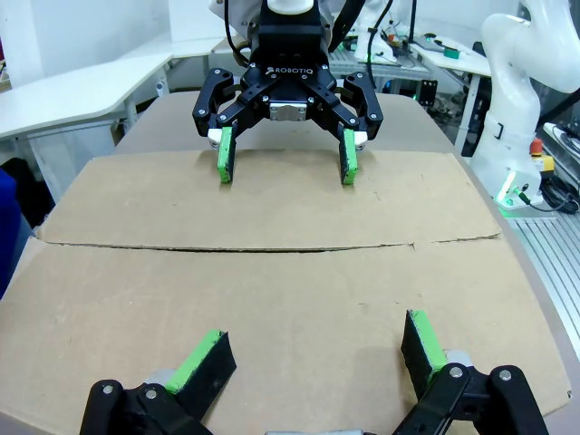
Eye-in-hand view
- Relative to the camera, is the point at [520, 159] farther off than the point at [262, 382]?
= Yep.
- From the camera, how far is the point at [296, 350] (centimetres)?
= 16.4
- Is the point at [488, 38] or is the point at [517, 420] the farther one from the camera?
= point at [488, 38]
